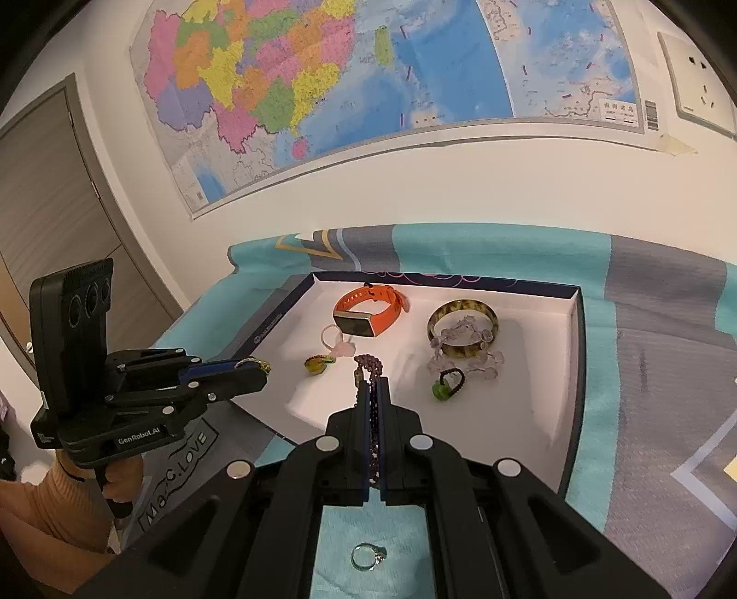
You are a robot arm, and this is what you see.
sensor-to-map distance (centimeters): 28.3
the orange watch measured width (centimeters): 6.6
nearest to cam (the orange watch|the green bead seen at (x=441, y=390)): green bead
